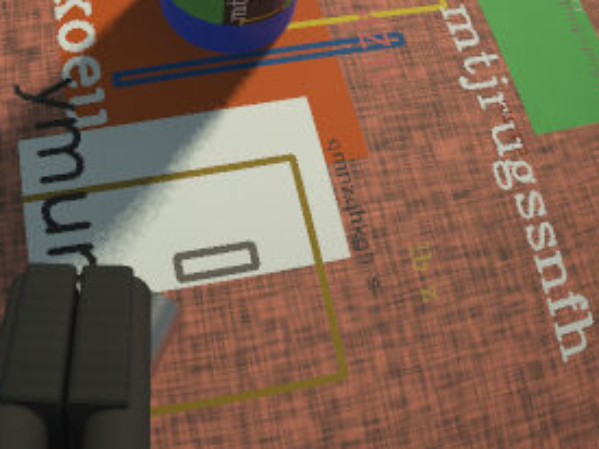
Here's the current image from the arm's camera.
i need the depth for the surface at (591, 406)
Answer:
Estimated at 0.197 meters.
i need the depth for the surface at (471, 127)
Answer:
Estimated at 0.221 meters.
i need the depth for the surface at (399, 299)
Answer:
Estimated at 0.198 meters.
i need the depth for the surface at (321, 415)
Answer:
Estimated at 0.184 meters.
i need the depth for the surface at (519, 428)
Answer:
Estimated at 0.192 meters.
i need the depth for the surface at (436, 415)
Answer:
Estimated at 0.189 meters.
